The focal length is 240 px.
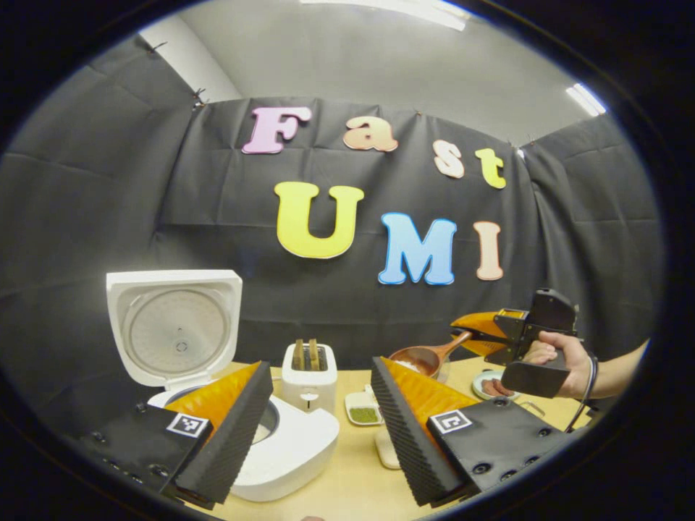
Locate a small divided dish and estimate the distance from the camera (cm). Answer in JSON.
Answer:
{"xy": [364, 412], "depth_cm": 51.4}

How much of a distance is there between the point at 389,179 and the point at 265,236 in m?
0.59

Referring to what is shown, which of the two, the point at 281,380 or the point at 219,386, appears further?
the point at 281,380

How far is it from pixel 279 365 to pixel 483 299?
97.3 centimetres

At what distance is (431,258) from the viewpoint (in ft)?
3.09

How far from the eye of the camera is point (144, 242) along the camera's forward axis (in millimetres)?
618

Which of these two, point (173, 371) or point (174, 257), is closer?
point (173, 371)

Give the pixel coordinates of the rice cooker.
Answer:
(287,448)

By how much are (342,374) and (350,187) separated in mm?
825

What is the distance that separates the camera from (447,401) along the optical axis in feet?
0.28

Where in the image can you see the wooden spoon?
(427, 356)

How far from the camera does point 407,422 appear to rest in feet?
0.23

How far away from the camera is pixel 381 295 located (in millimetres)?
908

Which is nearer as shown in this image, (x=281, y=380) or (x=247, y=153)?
(x=281, y=380)

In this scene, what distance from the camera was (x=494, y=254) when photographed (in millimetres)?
965

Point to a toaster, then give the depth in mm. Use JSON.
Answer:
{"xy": [308, 376], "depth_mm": 468}

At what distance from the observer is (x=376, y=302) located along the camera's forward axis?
90.4 centimetres

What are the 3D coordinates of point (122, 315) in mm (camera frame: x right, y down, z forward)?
(-308, 87, 197)

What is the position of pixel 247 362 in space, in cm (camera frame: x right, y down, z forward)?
(-39.9, 47.8, 79.7)

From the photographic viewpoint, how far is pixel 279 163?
855 millimetres

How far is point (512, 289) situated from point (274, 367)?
3.920 feet
